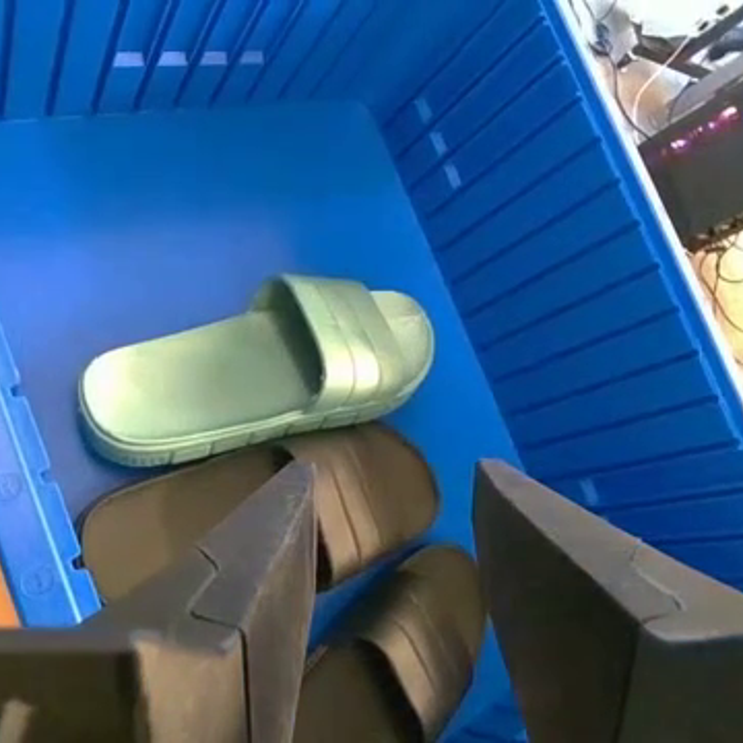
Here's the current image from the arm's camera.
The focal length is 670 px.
Query: What depth does the camera see the strap located at (x=362, y=360) at?
A. 0.91 meters
B. 0.44 meters
Result: B
Query: Length of the sage green slide located at (x=308, y=364) (longest side)?
A. 0.38 meters
B. 0.57 meters
C. 0.86 meters
D. 0.25 meters
Result: D
Query: Report the depth value at the sage green slide located at (x=308, y=364).
A. 0.46 meters
B. 0.85 meters
C. 0.25 meters
Result: A
Query: How far is the strap located at (x=362, y=360) from the black slide located at (x=384, y=684)?
A. 0.22 meters
B. 0.12 meters
Result: A
